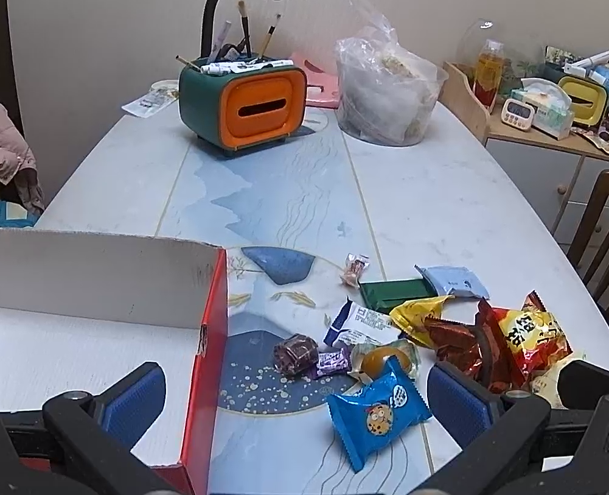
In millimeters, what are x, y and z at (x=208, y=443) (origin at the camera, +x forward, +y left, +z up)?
(335, 77, -156)

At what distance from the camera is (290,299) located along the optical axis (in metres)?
0.51

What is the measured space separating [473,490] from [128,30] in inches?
51.08

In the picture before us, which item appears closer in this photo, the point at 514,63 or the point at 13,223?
the point at 13,223

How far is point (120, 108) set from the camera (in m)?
1.21

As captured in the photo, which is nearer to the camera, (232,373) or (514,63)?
(232,373)

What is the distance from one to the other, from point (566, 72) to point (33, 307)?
1323 mm

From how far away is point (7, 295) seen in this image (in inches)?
16.80

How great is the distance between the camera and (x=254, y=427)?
37.4 cm

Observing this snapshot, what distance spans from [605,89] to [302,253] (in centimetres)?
106.4

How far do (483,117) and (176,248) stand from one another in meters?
0.81

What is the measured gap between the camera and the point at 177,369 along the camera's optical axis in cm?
41.1

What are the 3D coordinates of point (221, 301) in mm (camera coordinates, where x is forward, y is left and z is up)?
(392, 73, -47)

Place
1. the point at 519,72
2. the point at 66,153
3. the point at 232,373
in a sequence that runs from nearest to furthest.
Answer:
1. the point at 232,373
2. the point at 519,72
3. the point at 66,153

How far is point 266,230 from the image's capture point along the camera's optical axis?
608 mm

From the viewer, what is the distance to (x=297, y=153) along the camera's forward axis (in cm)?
80.7

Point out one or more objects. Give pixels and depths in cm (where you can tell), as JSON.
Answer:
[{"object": "clear bag", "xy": [387, 97]}, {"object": "green bar", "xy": [393, 293], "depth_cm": 51.3}, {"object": "blue cookie packet", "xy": [378, 412], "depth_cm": 35.5}]

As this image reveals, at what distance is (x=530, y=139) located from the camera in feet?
3.15
